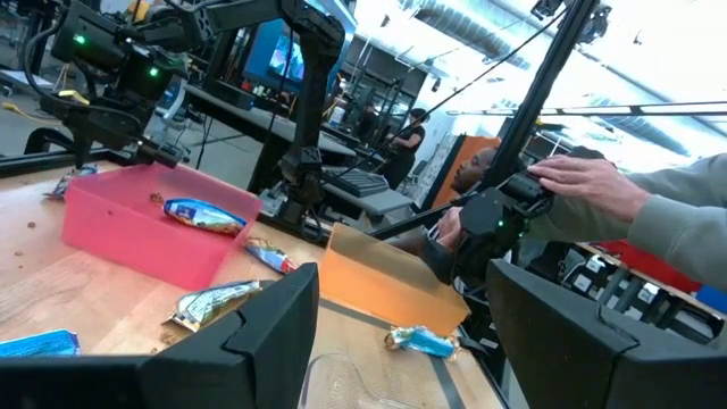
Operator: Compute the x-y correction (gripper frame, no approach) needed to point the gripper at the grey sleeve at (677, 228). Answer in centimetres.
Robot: Right by 31.9 centimetres / down by 9.7 centimetres.
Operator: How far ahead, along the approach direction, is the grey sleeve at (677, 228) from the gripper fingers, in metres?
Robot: 0.260 metres.
